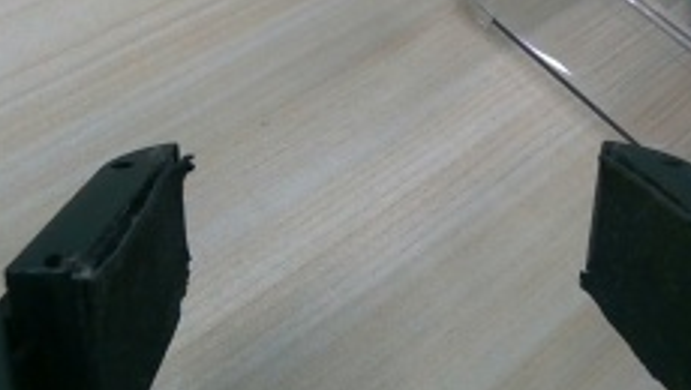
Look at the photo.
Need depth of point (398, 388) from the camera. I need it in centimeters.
approximately 12.9 centimeters

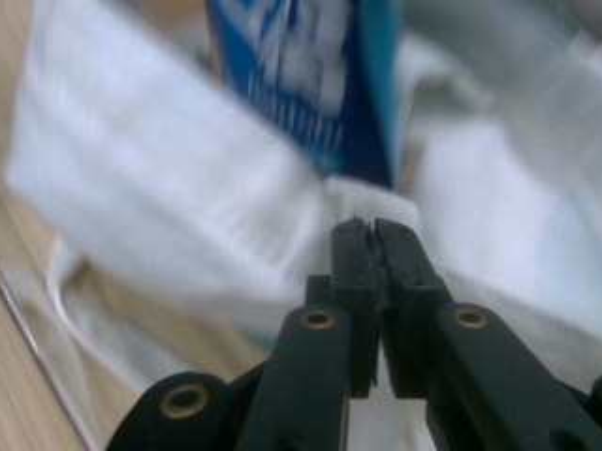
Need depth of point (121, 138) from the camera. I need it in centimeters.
approximately 12.1 centimeters

